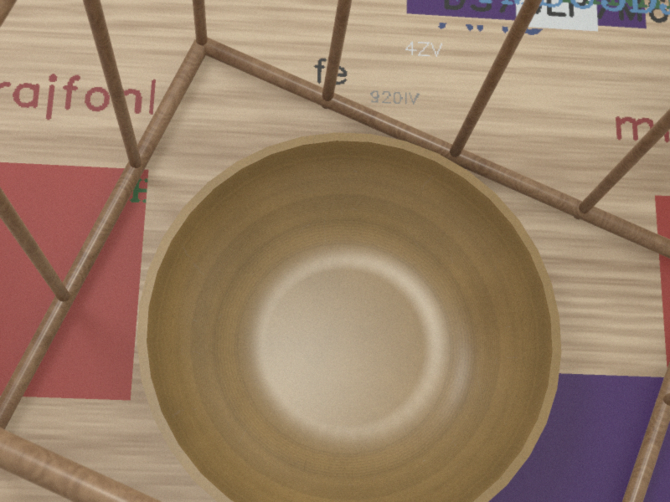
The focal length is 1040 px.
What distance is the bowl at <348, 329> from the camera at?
0.36 m
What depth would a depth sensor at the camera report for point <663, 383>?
0.36 m
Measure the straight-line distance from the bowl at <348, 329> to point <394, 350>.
0.02 m
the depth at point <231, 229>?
0.35 m
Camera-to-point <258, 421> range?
0.35 m
